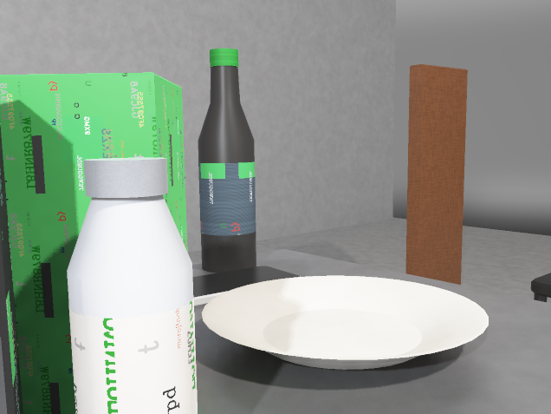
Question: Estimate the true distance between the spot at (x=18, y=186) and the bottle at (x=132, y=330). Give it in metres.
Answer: 0.091 meters.

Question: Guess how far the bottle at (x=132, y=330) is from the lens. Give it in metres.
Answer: 0.202 meters.

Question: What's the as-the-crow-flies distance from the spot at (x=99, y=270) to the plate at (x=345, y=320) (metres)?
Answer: 0.269 meters.

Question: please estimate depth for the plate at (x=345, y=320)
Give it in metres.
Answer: 0.437 meters.

